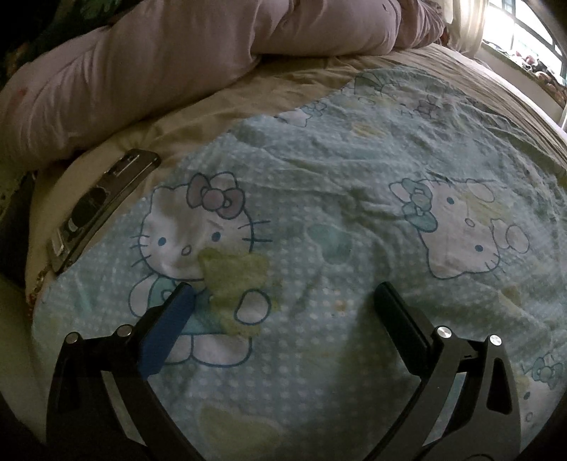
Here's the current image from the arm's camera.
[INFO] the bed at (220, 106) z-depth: 215 mm.
